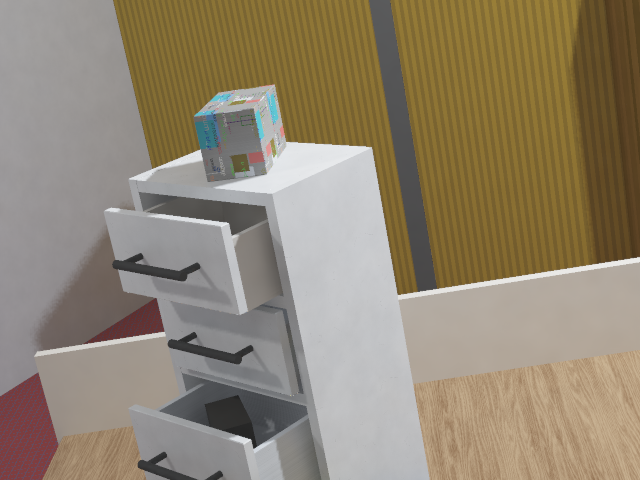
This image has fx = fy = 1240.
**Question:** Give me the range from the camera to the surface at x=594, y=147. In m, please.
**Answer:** approximately 4.02 m

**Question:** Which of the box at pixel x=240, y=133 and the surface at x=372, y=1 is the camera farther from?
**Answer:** the surface at x=372, y=1

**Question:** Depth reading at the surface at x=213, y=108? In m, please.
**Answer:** approximately 1.44 m

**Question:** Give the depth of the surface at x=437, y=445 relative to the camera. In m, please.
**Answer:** approximately 1.80 m

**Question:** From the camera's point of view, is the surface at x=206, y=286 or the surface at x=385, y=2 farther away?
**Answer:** the surface at x=385, y=2

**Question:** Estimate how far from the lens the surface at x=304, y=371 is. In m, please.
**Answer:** approximately 1.41 m

